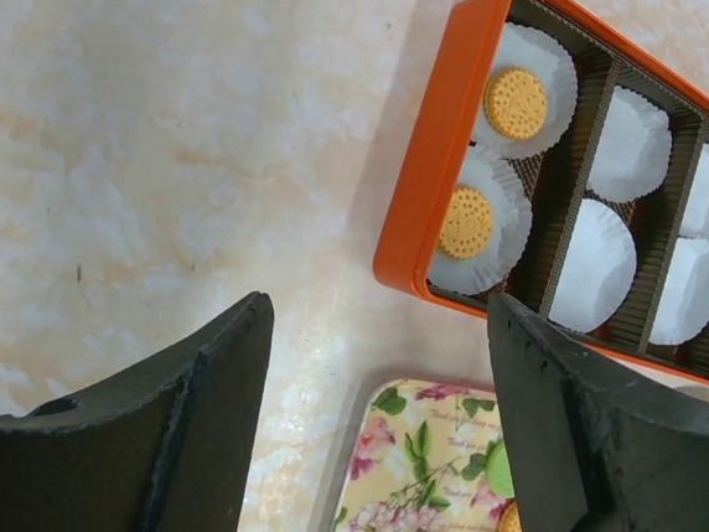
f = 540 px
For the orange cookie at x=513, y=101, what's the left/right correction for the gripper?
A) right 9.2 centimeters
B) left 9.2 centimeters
A
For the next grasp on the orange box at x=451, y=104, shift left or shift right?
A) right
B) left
A
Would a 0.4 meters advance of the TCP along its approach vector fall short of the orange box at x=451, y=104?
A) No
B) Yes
A
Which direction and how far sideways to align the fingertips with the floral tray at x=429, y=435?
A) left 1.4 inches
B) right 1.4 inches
B
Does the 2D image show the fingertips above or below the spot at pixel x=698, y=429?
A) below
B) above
B
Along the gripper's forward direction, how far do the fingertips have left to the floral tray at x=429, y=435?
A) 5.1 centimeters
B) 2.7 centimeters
A
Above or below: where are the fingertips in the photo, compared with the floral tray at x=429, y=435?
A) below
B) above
B
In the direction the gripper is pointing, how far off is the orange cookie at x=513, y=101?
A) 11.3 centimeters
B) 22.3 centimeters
B
